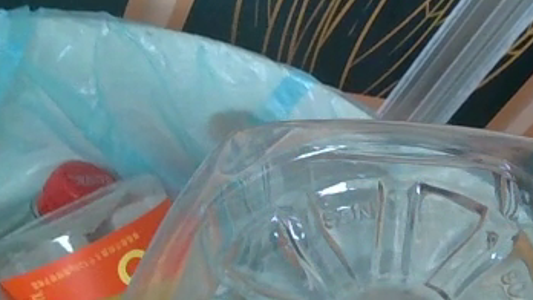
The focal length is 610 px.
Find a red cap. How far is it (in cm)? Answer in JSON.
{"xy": [72, 179], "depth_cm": 23.0}
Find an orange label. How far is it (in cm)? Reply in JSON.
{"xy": [97, 271], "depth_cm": 18.0}
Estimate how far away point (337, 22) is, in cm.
48.7
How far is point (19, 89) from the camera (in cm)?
19.7
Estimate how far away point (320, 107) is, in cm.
24.3
